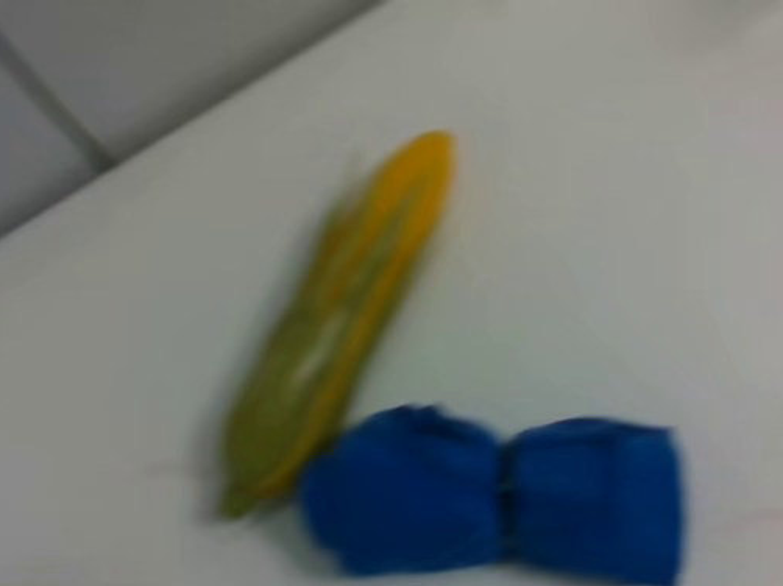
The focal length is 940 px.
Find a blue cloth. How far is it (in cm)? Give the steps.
Position in the image: (598, 483)
Endpoints: (510, 503), (682, 503)
Span in pixels = 682 - 510 = 172 px
Actual span ≈ 6.9 cm
Distance = focal length * actual span / span in pixels = 940 * 6.9 / 172 = 37.7 cm
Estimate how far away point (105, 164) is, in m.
0.513
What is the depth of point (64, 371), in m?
0.477
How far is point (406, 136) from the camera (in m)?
0.502
